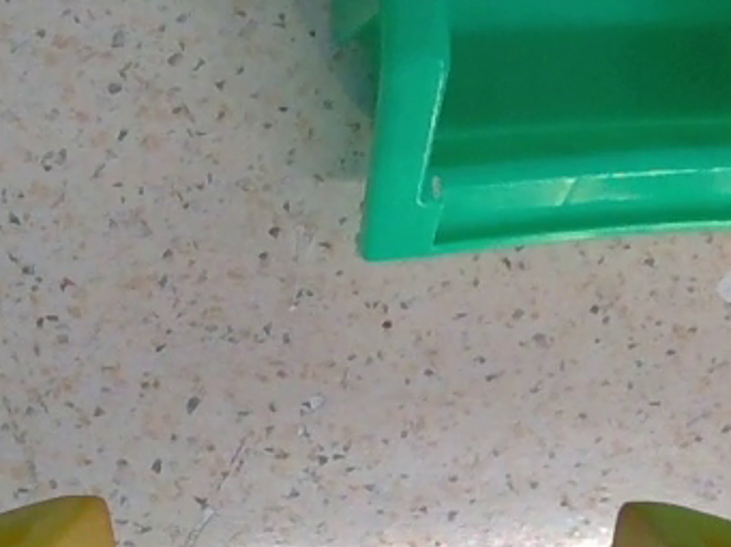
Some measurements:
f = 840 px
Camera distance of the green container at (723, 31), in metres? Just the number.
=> 0.219
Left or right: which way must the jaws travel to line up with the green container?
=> right
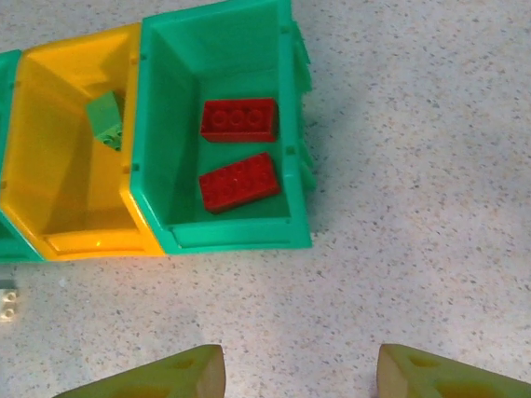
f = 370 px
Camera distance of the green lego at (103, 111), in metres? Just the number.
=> 0.333
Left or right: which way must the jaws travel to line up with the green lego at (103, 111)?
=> left
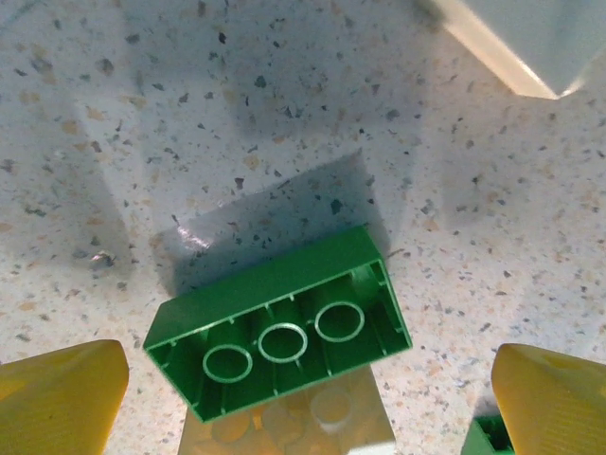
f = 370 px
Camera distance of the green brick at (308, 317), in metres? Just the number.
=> 0.099
